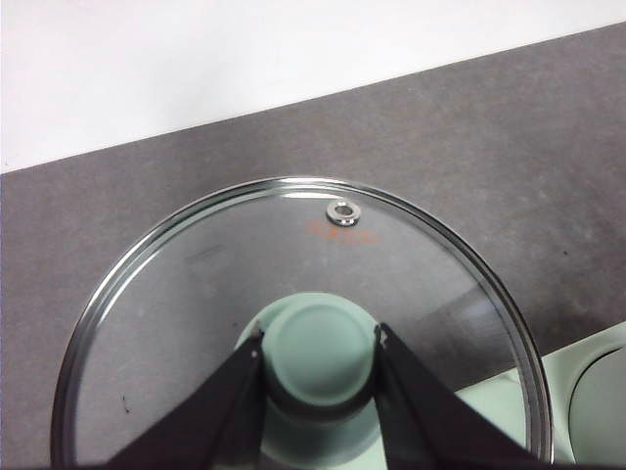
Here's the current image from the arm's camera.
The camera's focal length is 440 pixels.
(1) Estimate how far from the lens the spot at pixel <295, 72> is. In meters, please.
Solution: Maybe 0.510 meters.
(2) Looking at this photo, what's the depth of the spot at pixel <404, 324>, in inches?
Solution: The camera is 15.2 inches from the spot at pixel <404, 324>.
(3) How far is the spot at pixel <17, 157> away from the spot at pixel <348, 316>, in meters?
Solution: Just about 0.492 meters.
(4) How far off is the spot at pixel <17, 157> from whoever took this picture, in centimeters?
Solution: Depth: 46.6 centimeters.
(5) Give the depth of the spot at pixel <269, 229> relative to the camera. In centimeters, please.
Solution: About 17.8 centimeters from the camera.
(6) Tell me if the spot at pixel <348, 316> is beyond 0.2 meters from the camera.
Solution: no
